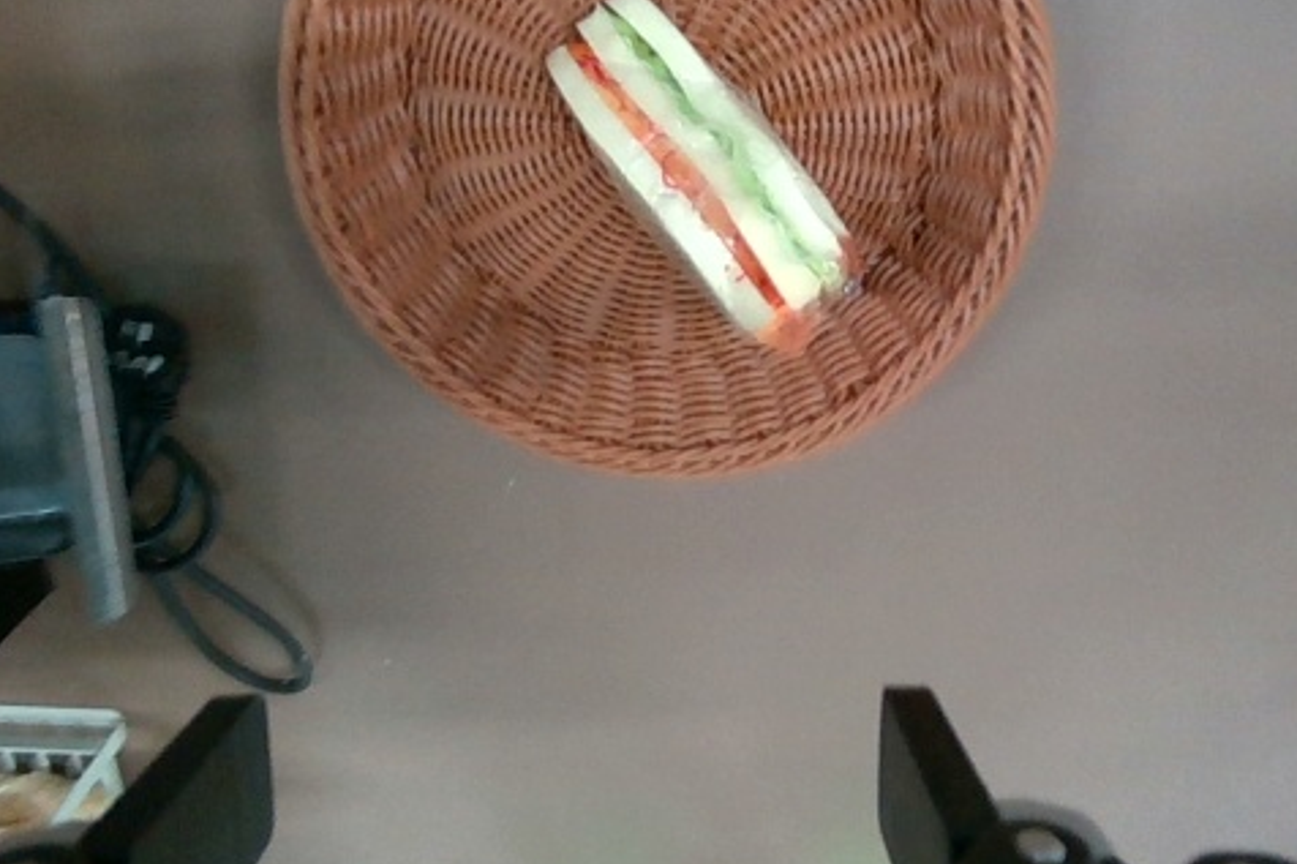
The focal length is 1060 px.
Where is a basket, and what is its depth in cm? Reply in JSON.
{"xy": [418, 249], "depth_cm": 45.3}
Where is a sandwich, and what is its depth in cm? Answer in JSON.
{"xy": [701, 208], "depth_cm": 36.6}
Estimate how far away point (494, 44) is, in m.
0.431
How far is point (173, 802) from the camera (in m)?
0.118
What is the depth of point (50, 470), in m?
0.445
